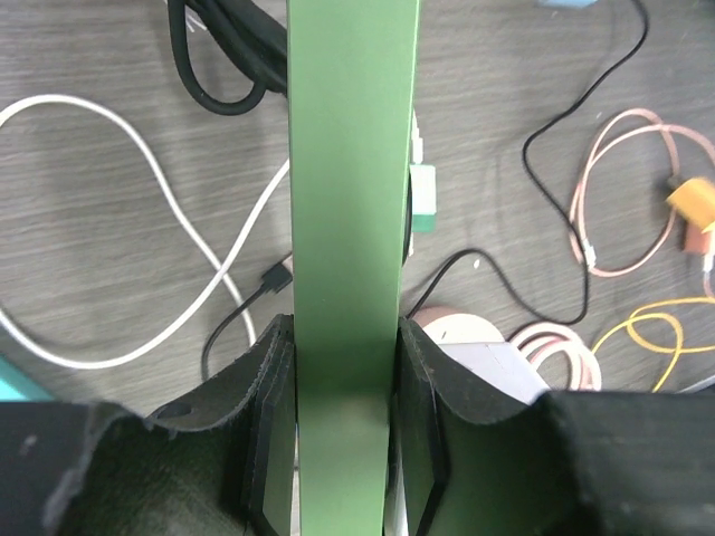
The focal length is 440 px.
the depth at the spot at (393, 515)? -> 0.15 m
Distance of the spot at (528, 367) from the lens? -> 0.16 m
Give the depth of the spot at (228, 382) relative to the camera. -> 0.09 m
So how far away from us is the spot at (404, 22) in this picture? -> 0.09 m
